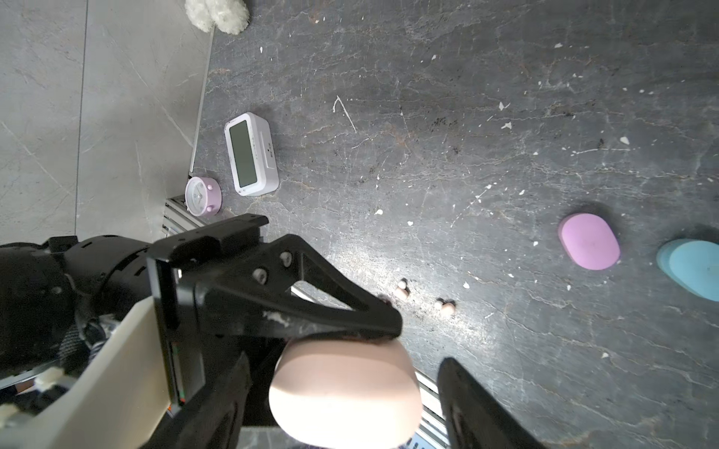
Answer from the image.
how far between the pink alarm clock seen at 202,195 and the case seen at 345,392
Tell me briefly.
About 22.9 inches apart.
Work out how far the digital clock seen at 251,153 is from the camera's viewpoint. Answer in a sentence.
That's 18.2 inches.
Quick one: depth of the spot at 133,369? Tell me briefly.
3.7 inches from the camera.
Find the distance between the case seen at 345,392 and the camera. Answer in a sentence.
That's 3.5 inches.
